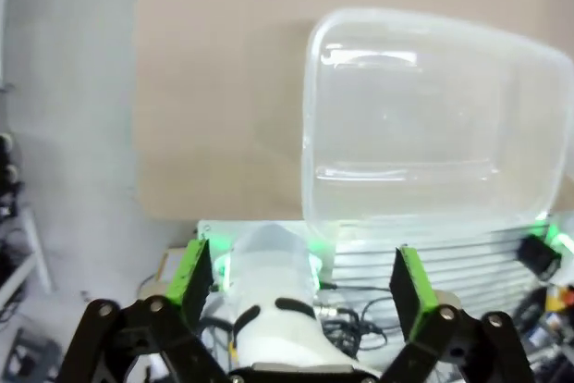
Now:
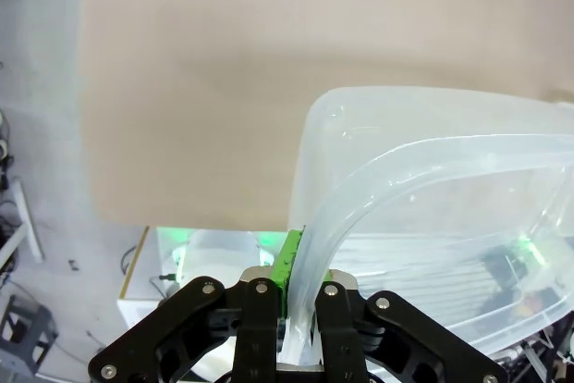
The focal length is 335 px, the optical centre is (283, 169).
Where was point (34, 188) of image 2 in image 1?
[46, 215]
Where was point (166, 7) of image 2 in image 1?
out of view
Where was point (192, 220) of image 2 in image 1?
[252, 211]
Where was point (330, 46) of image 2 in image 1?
[391, 28]
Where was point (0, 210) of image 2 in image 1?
[8, 238]
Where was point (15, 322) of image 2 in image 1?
[22, 356]
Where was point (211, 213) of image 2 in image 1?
[273, 202]
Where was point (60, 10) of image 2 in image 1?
[76, 32]
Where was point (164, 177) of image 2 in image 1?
[225, 162]
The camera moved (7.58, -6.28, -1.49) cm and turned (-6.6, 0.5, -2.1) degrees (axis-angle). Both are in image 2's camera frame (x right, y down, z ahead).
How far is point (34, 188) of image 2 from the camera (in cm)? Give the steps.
Match in image 1: (46, 215)
Lens distortion: too large to triangulate
Estimated depth ≈ 128.8 cm
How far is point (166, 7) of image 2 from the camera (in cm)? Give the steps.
Match in image 1: out of view, so can't triangulate
Estimated depth ≈ 30.8 cm
